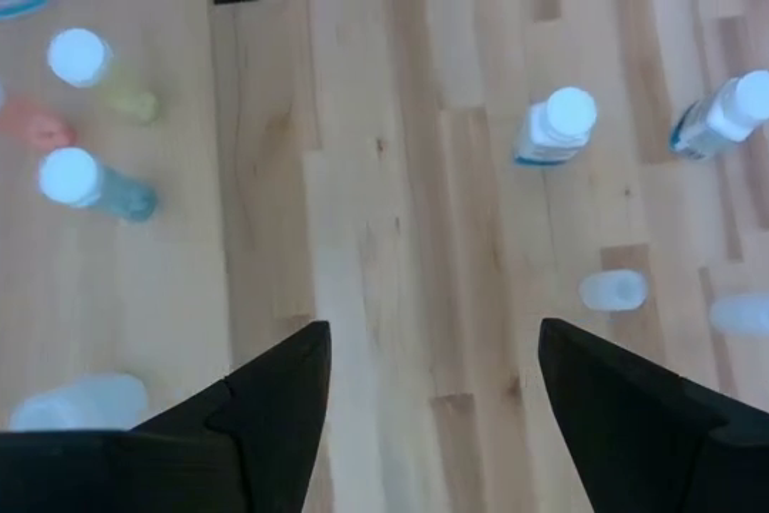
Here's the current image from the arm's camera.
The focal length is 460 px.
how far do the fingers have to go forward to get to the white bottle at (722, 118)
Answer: ~29.4 cm
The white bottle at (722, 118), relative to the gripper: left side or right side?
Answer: right
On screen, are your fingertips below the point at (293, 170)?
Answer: yes
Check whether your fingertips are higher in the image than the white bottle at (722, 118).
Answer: no
